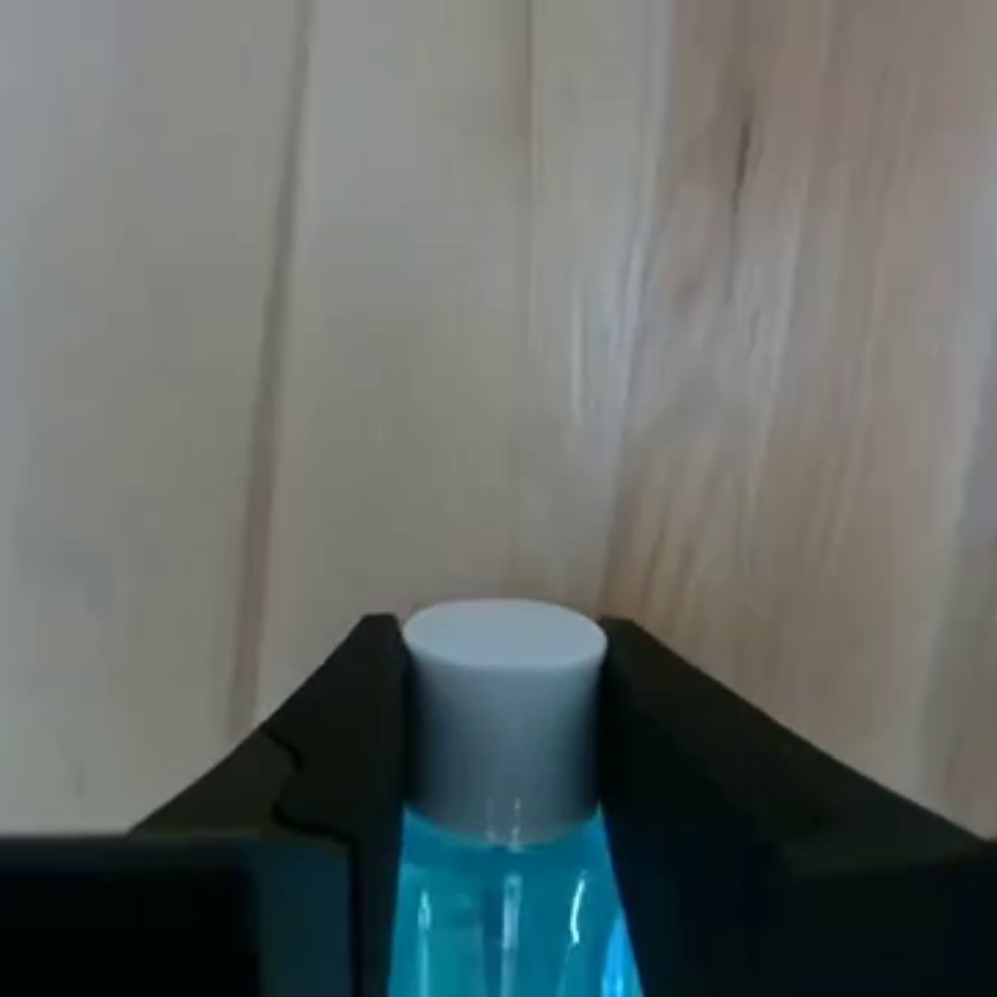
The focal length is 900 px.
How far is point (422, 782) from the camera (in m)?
0.094
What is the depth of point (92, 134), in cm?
10.9
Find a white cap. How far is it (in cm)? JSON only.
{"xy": [508, 652], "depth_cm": 9.1}
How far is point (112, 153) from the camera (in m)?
0.110
